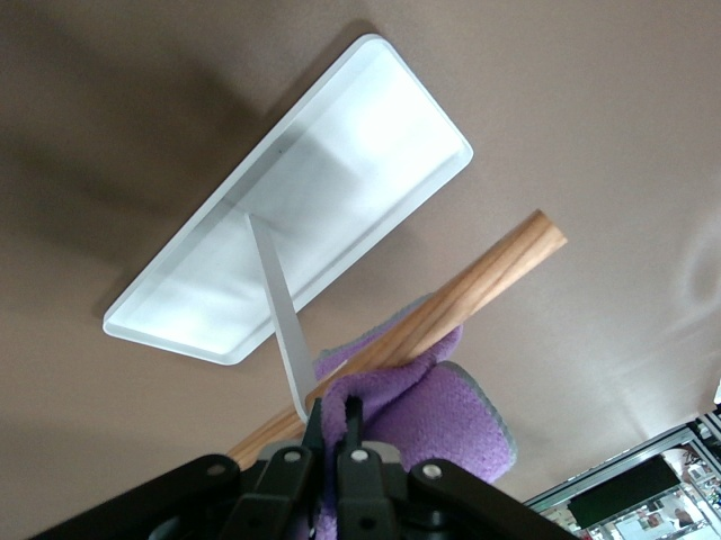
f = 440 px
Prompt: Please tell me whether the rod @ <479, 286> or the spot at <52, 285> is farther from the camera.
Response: The spot at <52, 285>.

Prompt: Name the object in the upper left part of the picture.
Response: a shallow rectangular tray

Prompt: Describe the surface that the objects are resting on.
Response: a smooth, plain brownish-beige surface

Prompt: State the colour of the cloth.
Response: purple with grey edging

